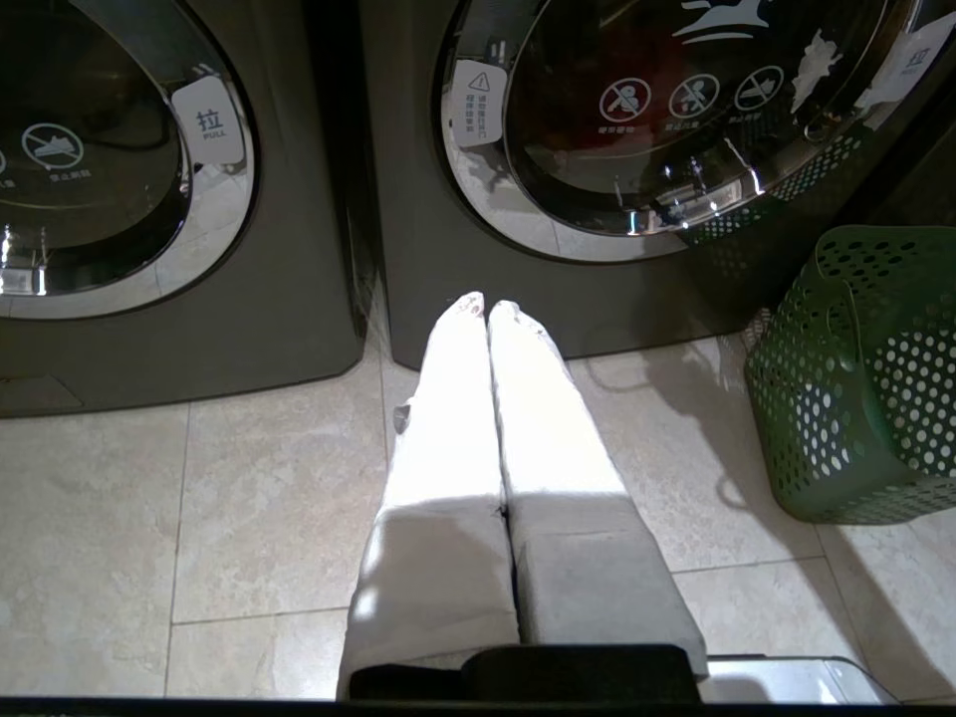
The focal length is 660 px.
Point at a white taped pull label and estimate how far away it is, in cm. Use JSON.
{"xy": [202, 101], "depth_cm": 62.6}
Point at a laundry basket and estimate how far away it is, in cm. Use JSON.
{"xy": [906, 396], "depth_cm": 103.0}
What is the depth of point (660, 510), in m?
1.024
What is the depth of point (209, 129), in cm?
65.4
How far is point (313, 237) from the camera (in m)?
0.841
